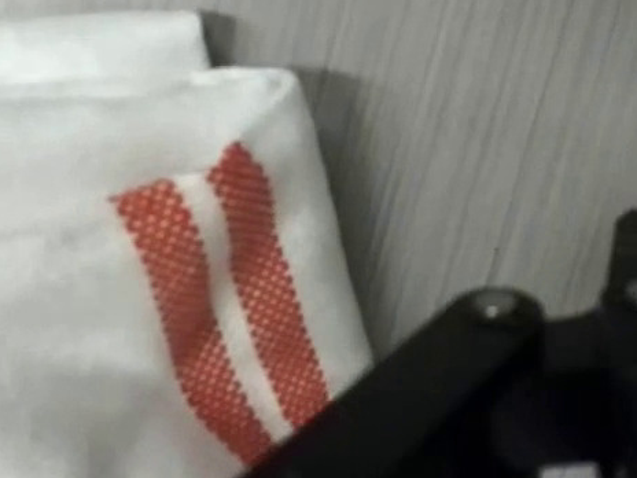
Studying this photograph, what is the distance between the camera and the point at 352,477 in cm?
9.7

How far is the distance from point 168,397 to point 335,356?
0.103 ft

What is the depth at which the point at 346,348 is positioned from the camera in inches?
7.85

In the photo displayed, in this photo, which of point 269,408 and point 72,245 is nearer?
point 72,245

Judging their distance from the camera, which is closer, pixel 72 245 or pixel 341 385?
pixel 72 245

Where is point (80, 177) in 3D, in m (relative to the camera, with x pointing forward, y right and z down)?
(0.172, -0.037, -0.010)

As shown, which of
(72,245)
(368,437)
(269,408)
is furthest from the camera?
(269,408)

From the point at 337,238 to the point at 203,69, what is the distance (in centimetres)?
4.0

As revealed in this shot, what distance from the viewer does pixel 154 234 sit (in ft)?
0.545

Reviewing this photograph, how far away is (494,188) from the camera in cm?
20.7

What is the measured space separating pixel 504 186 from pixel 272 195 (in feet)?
0.180

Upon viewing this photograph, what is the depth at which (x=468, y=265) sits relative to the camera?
21.2 cm

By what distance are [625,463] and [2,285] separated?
100mm

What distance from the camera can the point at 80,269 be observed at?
165 millimetres

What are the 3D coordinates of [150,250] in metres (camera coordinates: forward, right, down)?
(0.167, -0.025, 0.001)

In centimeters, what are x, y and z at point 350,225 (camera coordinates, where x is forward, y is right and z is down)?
(21.0, 0.7, -0.3)

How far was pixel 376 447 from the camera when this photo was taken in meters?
0.101

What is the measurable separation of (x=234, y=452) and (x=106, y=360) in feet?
0.092

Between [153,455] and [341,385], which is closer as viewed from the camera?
[153,455]

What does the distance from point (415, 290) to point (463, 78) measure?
0.150 ft

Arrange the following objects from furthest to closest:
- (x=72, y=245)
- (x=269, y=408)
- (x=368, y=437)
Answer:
(x=269, y=408)
(x=72, y=245)
(x=368, y=437)

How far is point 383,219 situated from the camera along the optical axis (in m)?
0.210

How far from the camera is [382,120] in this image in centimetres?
20.5
